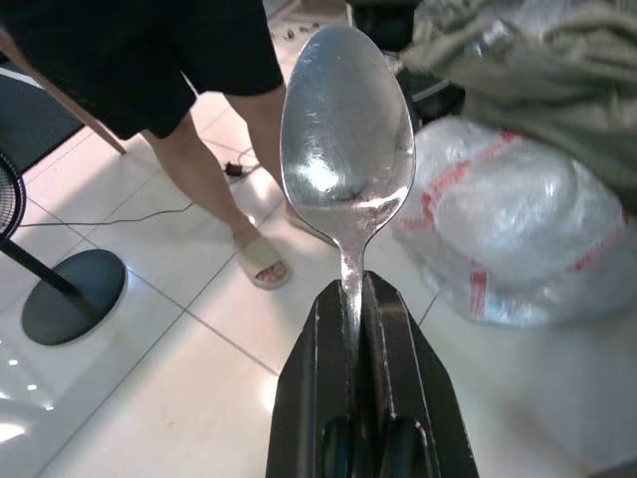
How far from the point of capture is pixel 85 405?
96.2 centimetres

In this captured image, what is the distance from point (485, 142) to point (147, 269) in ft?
3.168

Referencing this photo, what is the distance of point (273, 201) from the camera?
122.1cm

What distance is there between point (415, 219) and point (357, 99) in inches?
27.65

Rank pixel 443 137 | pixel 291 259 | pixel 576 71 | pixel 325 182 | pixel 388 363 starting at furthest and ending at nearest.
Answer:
pixel 291 259, pixel 443 137, pixel 576 71, pixel 325 182, pixel 388 363

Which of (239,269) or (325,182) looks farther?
(239,269)

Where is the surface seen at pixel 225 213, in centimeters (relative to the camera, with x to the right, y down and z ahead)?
(-23.7, -5.7, 98.6)

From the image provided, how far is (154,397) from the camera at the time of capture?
0.926 metres

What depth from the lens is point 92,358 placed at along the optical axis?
104.3cm

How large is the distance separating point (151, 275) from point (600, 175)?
1105 millimetres

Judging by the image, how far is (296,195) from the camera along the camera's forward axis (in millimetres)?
129

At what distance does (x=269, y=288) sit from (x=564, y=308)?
648 mm

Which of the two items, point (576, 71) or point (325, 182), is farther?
point (576, 71)

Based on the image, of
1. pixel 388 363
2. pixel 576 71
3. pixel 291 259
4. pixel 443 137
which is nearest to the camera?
pixel 388 363

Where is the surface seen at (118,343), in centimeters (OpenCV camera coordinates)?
(-53.2, 27.7, 105.2)

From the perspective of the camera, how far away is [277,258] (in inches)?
41.81

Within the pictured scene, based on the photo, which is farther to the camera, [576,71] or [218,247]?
[218,247]

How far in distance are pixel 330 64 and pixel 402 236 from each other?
79.9cm

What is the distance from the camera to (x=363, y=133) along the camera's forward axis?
0.418ft

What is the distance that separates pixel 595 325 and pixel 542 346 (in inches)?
4.56

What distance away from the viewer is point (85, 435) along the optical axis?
0.915 m

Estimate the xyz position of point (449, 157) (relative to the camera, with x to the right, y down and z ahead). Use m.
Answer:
(0.250, -0.157, 0.804)

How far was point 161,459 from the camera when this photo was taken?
0.838 m
